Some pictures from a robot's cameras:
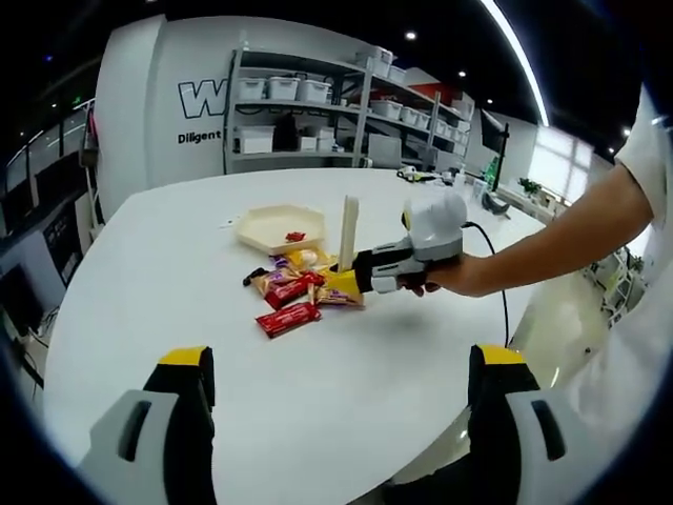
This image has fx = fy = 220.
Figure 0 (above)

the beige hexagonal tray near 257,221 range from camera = 20.8 inches
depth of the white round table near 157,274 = 12.5 inches
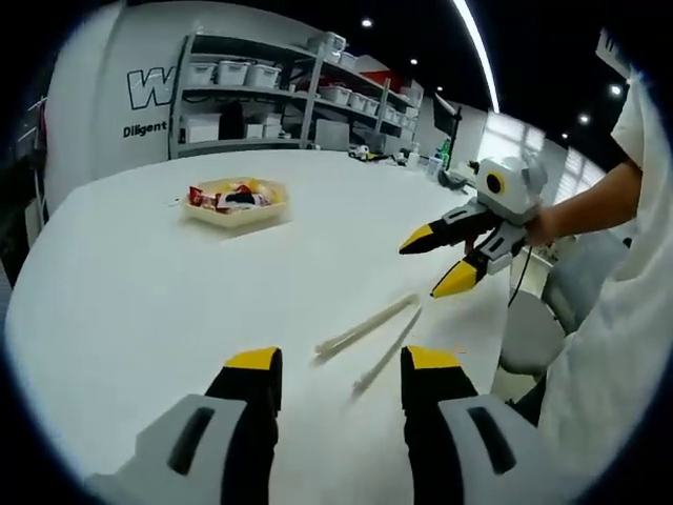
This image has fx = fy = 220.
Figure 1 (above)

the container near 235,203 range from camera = 13.6 inches
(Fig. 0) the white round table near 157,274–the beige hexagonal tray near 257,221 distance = 11.0 inches
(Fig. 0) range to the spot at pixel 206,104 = 68.5 inches
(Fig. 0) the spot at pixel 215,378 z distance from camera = 7.8 inches
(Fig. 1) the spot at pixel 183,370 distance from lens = 5.0 inches
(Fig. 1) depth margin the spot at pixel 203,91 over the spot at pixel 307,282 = 43.0 inches
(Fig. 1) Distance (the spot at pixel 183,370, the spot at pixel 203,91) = 91.3 inches
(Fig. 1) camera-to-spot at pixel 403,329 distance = 8.6 inches
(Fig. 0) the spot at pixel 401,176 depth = 51.6 inches
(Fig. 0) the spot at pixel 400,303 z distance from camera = 13.9 inches
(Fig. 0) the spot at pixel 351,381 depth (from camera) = 9.0 inches
